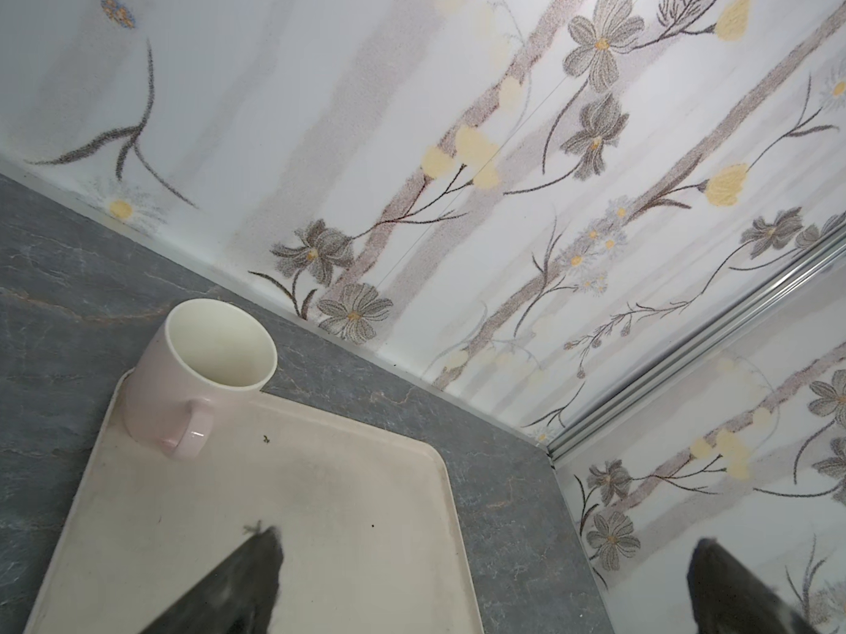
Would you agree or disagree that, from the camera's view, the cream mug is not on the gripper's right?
agree
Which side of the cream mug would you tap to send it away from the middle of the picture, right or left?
right
